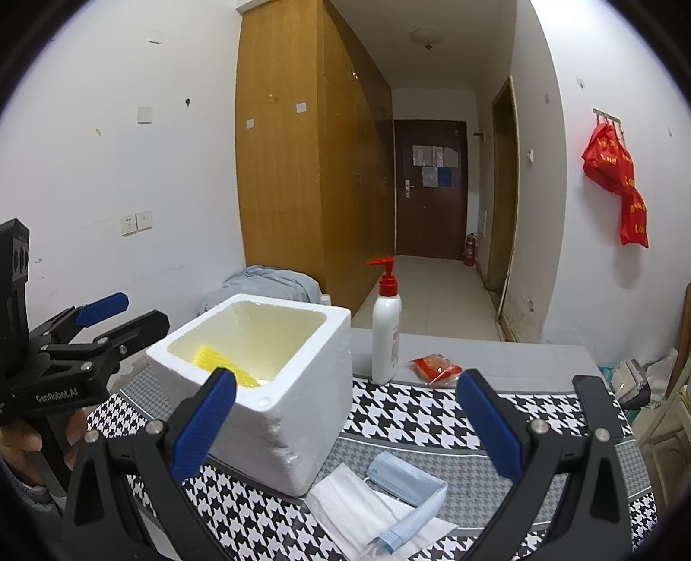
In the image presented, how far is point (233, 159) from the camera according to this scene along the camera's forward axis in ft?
4.666

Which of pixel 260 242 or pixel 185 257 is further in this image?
pixel 260 242

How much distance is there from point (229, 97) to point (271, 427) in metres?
1.841

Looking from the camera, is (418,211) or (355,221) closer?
(355,221)

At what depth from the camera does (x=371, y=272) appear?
2657 mm

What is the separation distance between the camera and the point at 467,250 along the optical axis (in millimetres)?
3380

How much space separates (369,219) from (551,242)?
5.433 ft

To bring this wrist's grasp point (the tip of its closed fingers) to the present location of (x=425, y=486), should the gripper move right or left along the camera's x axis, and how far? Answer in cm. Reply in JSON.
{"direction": "right", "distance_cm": 8.0}

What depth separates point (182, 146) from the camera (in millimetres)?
1034

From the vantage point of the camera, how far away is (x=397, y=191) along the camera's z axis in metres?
3.581

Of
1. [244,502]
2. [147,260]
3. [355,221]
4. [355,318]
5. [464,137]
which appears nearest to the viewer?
[244,502]

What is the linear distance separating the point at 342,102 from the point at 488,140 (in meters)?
1.867

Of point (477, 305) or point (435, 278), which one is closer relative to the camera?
point (477, 305)

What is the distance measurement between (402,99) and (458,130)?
3.022ft

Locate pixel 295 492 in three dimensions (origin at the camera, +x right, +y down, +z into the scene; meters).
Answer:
(-0.054, 0.213, 0.221)

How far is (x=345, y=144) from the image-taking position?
5.329 feet

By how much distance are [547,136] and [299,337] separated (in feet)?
5.176

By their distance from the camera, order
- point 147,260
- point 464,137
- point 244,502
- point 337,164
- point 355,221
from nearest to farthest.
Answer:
point 244,502 < point 147,260 < point 337,164 < point 355,221 < point 464,137

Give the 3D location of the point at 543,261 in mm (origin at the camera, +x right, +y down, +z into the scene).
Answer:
(1093, -181, 1157)

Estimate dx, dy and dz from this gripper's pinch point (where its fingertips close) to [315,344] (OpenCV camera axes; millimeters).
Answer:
(-30, 11, 115)

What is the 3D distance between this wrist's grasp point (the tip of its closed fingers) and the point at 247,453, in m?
0.173

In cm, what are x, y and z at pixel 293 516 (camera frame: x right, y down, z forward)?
(-5.7, 24.1, 20.6)

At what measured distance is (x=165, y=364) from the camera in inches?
8.14

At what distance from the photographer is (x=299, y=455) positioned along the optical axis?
21.3cm

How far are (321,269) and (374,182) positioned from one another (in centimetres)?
141.9

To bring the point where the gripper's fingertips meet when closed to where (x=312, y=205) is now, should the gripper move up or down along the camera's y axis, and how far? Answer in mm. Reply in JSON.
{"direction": "up", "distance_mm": 530}

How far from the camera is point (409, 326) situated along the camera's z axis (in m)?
2.050
